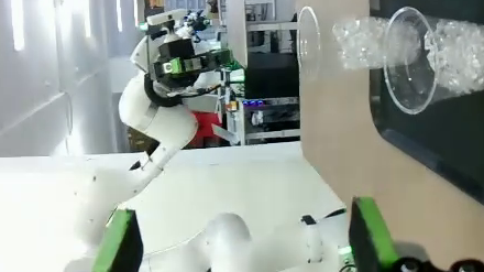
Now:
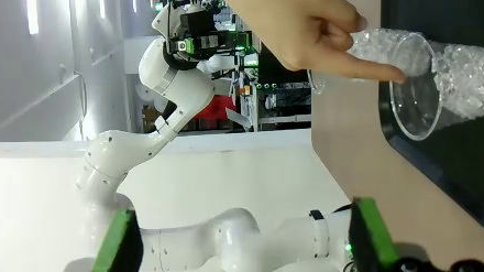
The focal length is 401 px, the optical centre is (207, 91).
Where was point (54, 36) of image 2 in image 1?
[39, 53]
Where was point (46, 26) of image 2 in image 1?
[32, 43]
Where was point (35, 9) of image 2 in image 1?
[21, 25]
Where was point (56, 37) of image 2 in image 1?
[42, 54]
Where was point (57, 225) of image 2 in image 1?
[44, 239]
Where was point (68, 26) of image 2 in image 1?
[54, 44]
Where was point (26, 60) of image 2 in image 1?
[12, 76]
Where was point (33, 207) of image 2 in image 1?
[20, 221]
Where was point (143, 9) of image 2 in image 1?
[128, 28]
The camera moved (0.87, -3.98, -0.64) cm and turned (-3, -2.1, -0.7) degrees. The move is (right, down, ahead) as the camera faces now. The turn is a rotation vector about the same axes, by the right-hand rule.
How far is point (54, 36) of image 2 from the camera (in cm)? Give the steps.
Same point in image 1: (39, 53)
Lens distortion: too large to triangulate
Depth ≈ 305.8 cm
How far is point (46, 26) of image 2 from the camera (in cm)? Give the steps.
Same point in image 1: (32, 43)
Lens distortion: too large to triangulate
Depth ≈ 290.8 cm
